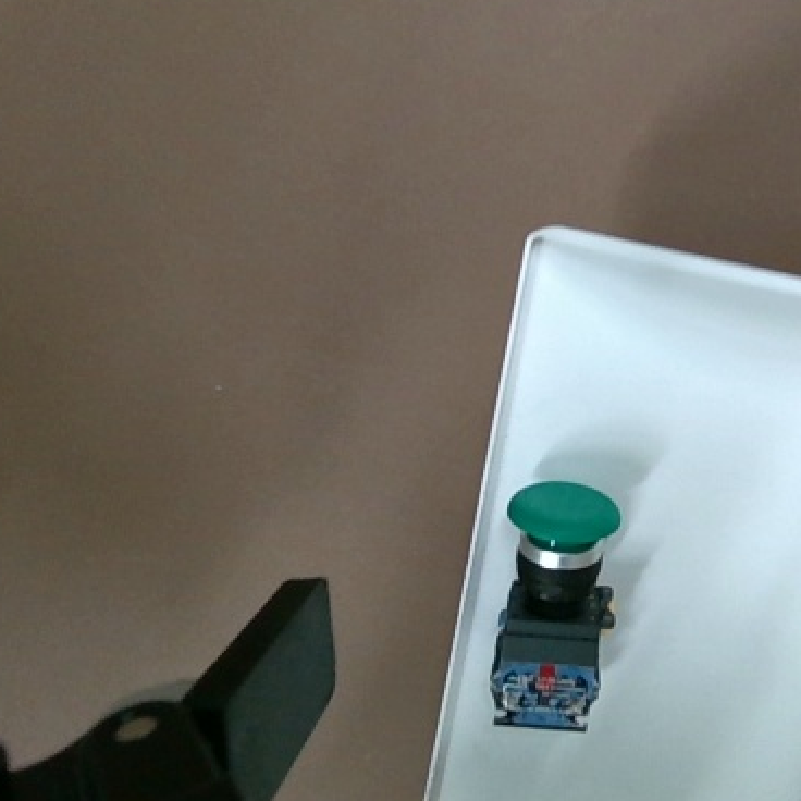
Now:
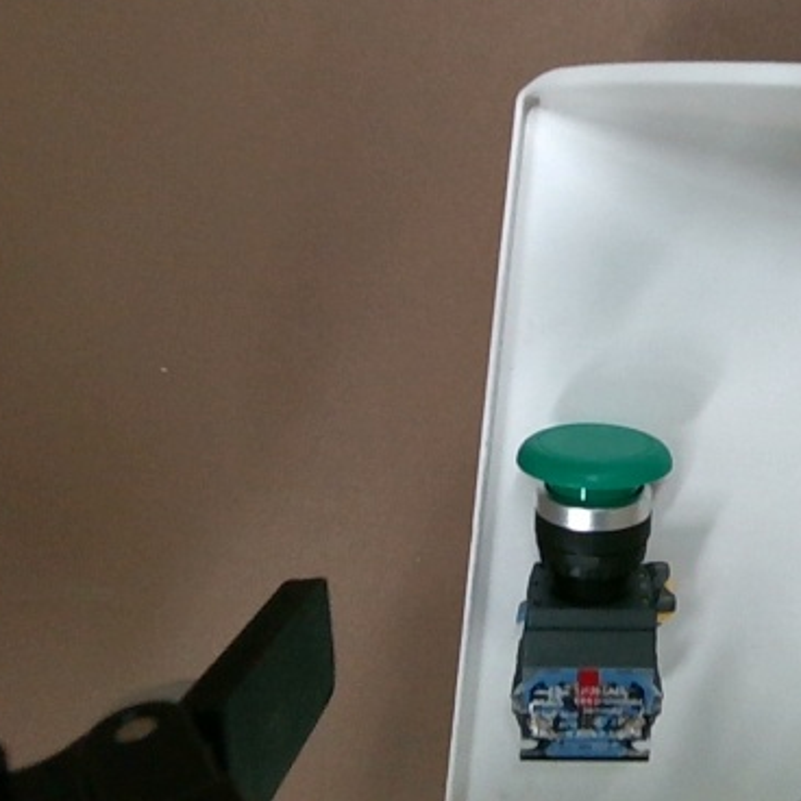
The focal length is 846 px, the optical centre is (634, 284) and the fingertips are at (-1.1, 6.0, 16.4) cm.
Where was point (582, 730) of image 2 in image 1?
[539, 706]
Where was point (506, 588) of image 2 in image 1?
[490, 596]
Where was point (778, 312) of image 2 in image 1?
[710, 410]
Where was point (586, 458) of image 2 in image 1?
[558, 516]
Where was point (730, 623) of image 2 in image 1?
[654, 634]
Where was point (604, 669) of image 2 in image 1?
[558, 665]
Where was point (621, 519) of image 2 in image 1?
[580, 561]
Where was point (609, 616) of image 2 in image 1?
[565, 628]
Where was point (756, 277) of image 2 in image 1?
[697, 383]
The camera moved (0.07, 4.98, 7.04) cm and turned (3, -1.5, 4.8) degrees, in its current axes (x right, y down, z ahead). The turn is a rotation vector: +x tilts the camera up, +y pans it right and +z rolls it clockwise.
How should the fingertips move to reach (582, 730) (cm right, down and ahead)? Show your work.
Match in image 1: (539, 706)
Lens distortion: small
Without the rotation = (539, 706) rotated by (-3, 1.5, -4.8) degrees = (597, 768)
Shift in y = 768 - 730 = 38 px
Pixels from centre = 768 - 284 = 484 px
Depth = (focal length × move down - pixels from centre × move ahead) / shift = (846 × 4.98 - 484 × 7.04) / 38 = (4213.08 - 3407.36) / 38 = 805.72 / 38 = 21.2 cm
Right of the camera = (x - centre x) × depth / focal length = (582 - 634) × 21.2 / 846 = -1.3 cm
Down from the camera = (y - centre y) × depth / focal length = (730 - 284) × 21.2 / 846 = 11.2 cm
From the fingertips = (right, down, depth) - fingertips = (-1.3, 11.2, 21.2) - (-1.1, 6.0, 16.4) = (-0.2, 5.2, 4.8) cm
Between the fingers? no
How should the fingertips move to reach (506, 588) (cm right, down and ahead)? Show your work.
Match in image 1: (490, 596)
Lens distortion: small
Without the rotation = (490, 596) rotated by (-3, 1.5, -4.8) degrees = (539, 656)
Shift in y = 656 - 588 = 68 px
Pixels from centre = 656 - 284 = 372 px
Depth = (focal length × move down - pixels from centre × move ahead) / shift = (846 × 4.98 - 372 × 7.04) / 68 = (4213.08 - 2618.88) / 68 = 1594.2 / 68 = 23.4 cm
Right of the camera = (x - centre x) × depth / focal length = (506 - 634) × 23.4 / 846 = -3.5 cm
Down from the camera = (y - centre y) × depth / focal length = (588 - 284) × 23.4 / 846 = 8.4 cm
From the fingertips = (right, down, depth) - fingertips = (-3.5, 8.4, 23.4) - (-1.1, 6.0, 16.4) = (-2.4, 2.4, 7.0) cm
Between the fingers? no
